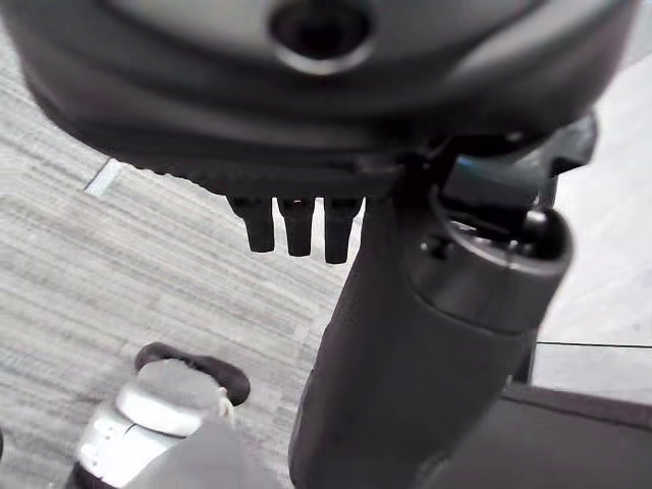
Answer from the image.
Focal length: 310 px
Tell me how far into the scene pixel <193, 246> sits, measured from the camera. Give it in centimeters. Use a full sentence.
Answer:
In this image, the depth of pixel <193, 246> is roughly 58.8 centimeters.
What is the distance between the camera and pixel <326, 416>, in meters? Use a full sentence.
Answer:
The depth of pixel <326, 416> is 0.090 meters.
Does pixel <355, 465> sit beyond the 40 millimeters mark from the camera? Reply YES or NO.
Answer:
YES.
